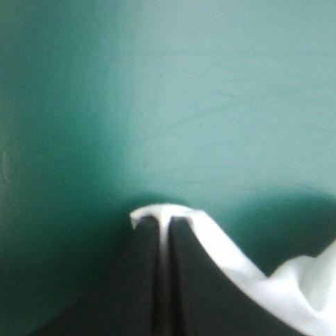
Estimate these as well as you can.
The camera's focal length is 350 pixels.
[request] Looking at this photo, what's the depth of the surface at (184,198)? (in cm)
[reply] Roughly 13.8 cm.
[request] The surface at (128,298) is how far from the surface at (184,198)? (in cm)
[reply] Roughly 6.9 cm.
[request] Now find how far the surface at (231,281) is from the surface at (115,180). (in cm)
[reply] Roughly 6.5 cm.
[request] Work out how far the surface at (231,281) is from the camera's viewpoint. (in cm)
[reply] Roughly 8.1 cm.
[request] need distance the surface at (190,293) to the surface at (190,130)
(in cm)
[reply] Roughly 7.5 cm.
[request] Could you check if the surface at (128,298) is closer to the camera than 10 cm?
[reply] Yes.
